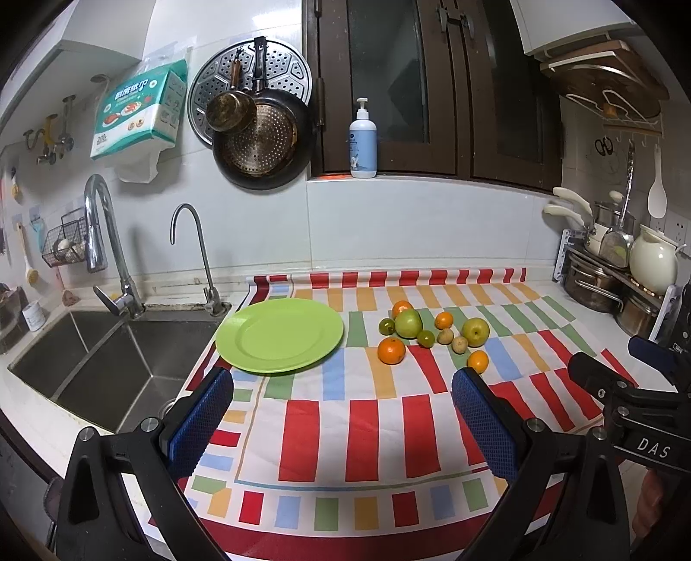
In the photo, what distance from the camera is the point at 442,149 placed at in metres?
0.563

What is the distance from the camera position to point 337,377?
1.189 feet

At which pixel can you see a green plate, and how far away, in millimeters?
[280, 335], 452 millimeters

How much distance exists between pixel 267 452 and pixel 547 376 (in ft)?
1.379

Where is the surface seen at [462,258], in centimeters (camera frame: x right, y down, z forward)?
(30.4, -8.8, 62.3)

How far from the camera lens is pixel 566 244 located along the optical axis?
0.556m

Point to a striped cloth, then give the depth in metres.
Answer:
[359,427], 0.285 metres

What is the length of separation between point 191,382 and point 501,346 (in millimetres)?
515

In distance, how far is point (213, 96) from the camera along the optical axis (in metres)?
0.422

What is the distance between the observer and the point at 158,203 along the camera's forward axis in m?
0.534

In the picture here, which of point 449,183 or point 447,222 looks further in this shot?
point 447,222

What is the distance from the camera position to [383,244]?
0.606m

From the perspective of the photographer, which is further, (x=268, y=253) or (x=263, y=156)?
(x=268, y=253)

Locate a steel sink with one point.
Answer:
[91, 358]

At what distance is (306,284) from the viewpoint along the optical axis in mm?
622

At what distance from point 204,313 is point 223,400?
1.795ft

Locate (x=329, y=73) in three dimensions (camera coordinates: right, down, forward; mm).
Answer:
(-31, -526, 474)

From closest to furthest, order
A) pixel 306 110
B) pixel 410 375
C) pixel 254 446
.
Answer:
pixel 254 446 → pixel 410 375 → pixel 306 110

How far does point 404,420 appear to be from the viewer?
0.289m

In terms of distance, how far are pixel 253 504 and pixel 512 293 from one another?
2.201ft
